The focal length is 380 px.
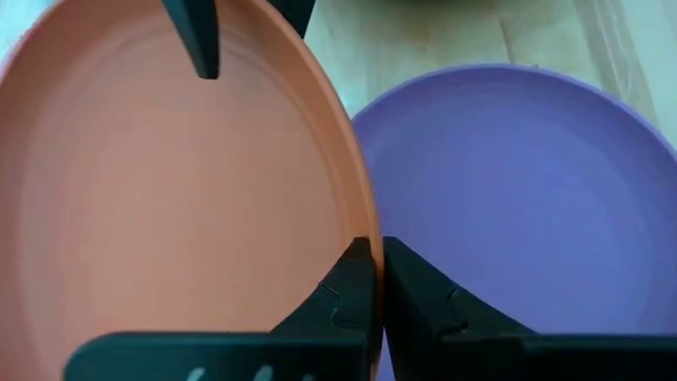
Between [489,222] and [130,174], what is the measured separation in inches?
7.03

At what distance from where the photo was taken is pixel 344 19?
0.912 ft

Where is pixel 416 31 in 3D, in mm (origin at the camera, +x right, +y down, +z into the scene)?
(54, -110, 260)

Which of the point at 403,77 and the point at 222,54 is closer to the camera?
the point at 222,54

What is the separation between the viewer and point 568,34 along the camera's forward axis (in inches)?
9.25

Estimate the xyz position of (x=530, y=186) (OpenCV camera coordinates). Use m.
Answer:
(0.108, -0.002, 0.210)

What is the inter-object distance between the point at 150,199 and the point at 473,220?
16.3 centimetres

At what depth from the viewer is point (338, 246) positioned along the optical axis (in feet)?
0.367

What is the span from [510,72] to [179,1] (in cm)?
18.4

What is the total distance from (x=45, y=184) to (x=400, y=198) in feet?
0.573

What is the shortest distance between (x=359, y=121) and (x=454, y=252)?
96 millimetres

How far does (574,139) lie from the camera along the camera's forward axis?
8.37 inches

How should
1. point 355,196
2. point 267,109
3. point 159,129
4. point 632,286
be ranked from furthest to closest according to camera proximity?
point 632,286 → point 159,129 → point 267,109 → point 355,196

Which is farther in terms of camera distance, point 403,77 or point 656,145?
point 403,77

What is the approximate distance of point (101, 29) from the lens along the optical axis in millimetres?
139

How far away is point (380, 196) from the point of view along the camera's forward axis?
227mm

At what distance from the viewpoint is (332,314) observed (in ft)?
0.207

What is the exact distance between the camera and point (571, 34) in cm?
23.4

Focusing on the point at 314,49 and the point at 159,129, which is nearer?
the point at 159,129

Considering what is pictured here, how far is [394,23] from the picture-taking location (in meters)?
0.266

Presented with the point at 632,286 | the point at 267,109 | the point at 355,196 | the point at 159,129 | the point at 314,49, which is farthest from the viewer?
the point at 314,49

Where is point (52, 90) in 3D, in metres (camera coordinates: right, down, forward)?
(-0.115, -0.041, 0.152)

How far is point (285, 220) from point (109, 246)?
3.29 inches
